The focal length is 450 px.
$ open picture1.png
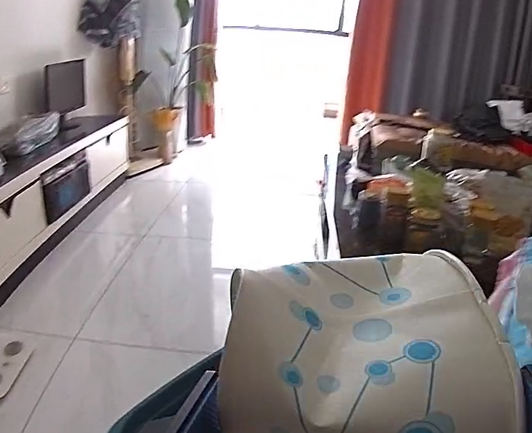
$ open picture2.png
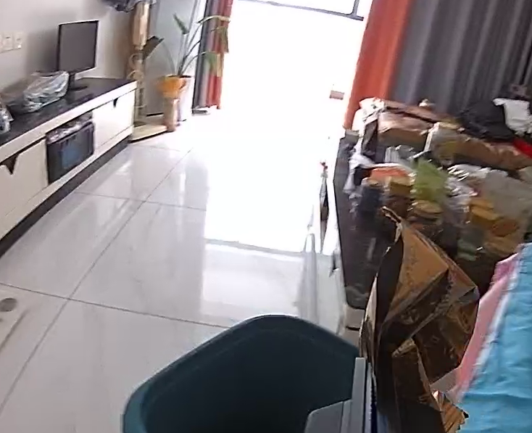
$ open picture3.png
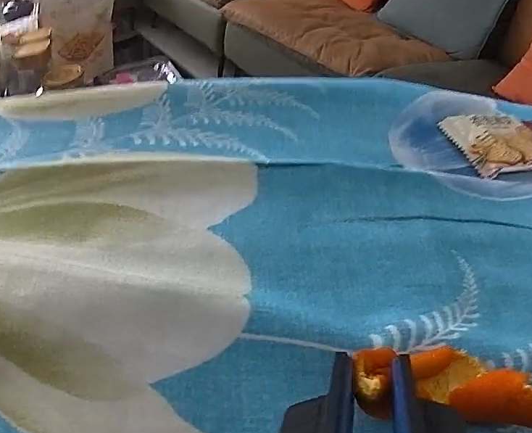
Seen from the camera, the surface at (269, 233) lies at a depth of seventeen centimetres.
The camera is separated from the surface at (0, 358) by twelve centimetres.
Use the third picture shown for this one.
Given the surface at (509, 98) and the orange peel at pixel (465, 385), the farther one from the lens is the surface at (509, 98).
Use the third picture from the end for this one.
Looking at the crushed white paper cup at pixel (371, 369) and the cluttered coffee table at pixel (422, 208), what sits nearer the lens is the crushed white paper cup.
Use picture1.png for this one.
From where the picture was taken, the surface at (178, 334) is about one hundred forty-four centimetres away.
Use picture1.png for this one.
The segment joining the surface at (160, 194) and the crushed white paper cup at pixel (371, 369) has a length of two hundred sixty-four centimetres.
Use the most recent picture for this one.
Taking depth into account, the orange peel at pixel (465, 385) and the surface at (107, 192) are sixteen centimetres apart.
